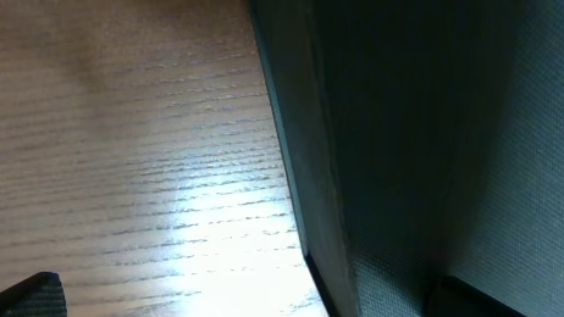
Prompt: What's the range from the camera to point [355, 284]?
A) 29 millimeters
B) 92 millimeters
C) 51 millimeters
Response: B

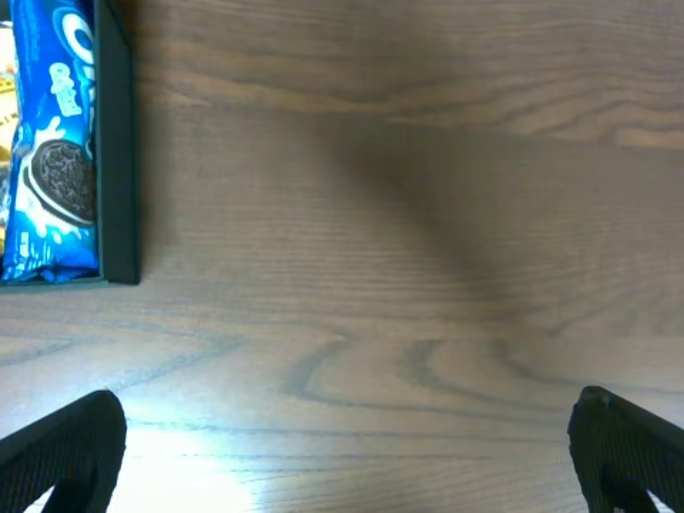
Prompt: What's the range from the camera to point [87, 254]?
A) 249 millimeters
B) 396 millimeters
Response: A

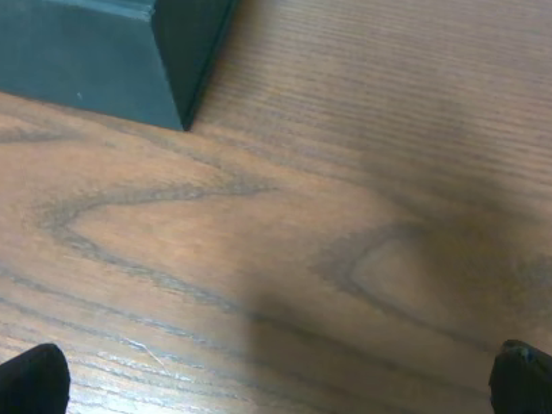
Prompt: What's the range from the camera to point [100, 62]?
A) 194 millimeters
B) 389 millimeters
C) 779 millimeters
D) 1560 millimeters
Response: A

